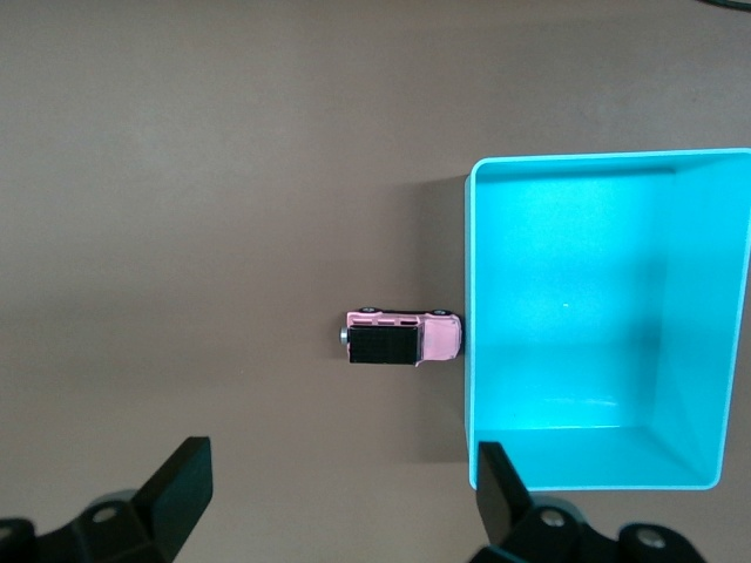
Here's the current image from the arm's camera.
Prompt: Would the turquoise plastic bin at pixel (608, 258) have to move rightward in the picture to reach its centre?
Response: no

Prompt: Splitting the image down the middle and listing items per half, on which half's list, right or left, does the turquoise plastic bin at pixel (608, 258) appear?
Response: right

